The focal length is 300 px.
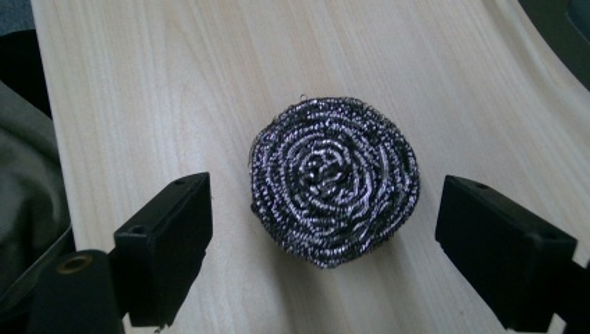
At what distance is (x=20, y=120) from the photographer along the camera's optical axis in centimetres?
24.1

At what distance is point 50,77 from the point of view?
6.08 inches

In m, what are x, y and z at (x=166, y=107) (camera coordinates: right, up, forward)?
(-0.062, 0.029, 0.147)

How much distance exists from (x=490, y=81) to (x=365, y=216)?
97mm

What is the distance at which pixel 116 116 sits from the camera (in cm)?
14.8

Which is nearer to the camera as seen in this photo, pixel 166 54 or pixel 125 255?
pixel 125 255

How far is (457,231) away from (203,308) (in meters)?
0.10

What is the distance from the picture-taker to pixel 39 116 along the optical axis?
0.24 m

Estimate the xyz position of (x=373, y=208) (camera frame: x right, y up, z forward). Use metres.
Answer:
(0.025, -0.013, 0.095)

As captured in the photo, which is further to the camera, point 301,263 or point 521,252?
point 301,263

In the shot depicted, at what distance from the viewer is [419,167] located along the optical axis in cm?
13.3

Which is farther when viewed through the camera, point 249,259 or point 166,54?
point 166,54

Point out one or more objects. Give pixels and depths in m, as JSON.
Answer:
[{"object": "round steel-wool scourer", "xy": [336, 180], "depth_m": 0.095}]

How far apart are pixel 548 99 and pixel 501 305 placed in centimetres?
11.1

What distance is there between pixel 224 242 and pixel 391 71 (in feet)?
0.36

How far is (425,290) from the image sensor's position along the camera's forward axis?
0.403ft

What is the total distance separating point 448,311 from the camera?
0.12 m

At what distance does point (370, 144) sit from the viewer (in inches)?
3.83
